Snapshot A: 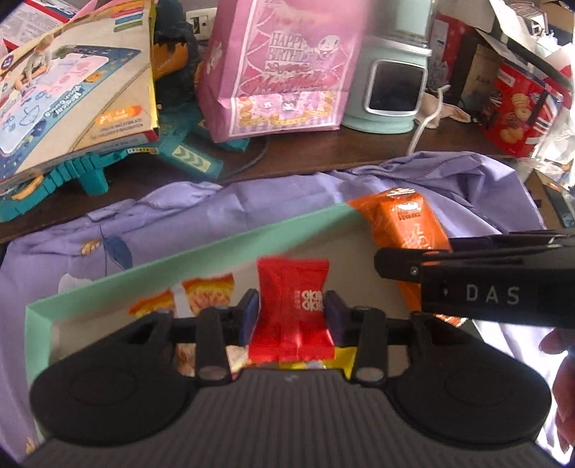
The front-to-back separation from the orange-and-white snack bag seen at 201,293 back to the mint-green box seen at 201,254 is 1.6 inches.
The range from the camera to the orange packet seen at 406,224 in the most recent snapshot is 6.5 inches.
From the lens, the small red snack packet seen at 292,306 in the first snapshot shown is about 5.5 inches away.
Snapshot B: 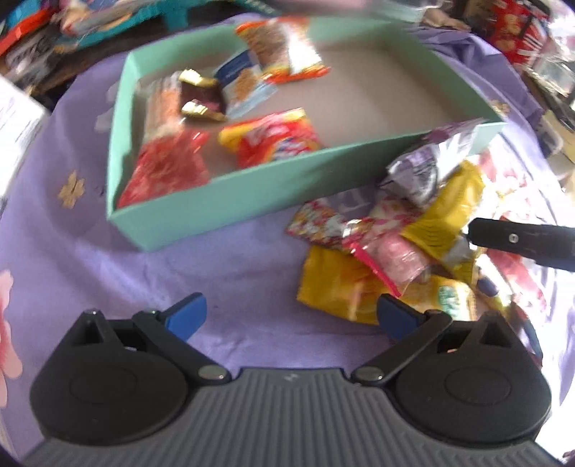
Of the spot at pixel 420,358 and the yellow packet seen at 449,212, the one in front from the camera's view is the spot at pixel 420,358.
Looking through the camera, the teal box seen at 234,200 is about 6.7 inches away.
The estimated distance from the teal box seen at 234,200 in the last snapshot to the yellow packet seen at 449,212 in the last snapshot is 5.7 inches.
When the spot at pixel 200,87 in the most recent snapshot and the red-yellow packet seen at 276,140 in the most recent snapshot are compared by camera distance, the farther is the spot at pixel 200,87 in the most recent snapshot.
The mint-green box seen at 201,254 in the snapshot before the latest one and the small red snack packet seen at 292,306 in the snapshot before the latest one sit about 4.2 inches from each other.
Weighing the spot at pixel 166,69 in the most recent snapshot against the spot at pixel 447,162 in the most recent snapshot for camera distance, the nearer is the spot at pixel 447,162 in the most recent snapshot.
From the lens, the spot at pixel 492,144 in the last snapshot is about 10.7 inches away.
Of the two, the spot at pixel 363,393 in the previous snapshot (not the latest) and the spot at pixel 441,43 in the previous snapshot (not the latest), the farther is the spot at pixel 441,43 in the previous snapshot (not the latest).
